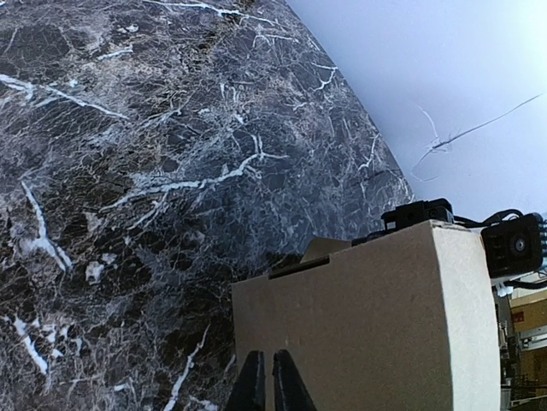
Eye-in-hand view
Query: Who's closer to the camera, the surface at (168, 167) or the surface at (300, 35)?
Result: The surface at (168, 167)
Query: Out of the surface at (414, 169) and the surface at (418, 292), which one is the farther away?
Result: The surface at (414, 169)
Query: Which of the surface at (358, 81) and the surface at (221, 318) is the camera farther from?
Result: The surface at (358, 81)
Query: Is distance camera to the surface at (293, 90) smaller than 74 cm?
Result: Yes
